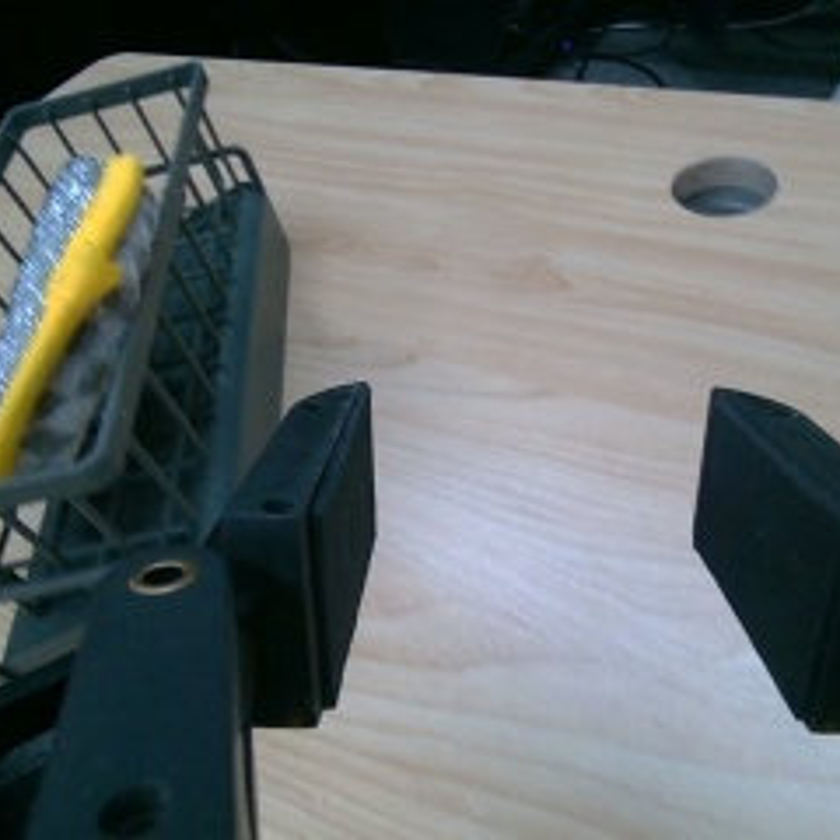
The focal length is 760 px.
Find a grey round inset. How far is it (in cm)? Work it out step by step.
Position in the image: (726, 183)
Opposite edges: (673, 187), (775, 187)
Span in the image = 775 − 673 = 102 px
True span ≈ 4.9 cm
Distance = focal length × true span ÷ span in the image = 760 × 4.9 ÷ 102 = 36.5 cm
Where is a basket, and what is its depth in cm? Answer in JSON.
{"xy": [124, 502], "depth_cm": 25.5}
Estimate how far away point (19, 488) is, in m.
0.18
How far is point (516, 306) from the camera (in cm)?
34.3
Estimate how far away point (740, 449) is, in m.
0.09
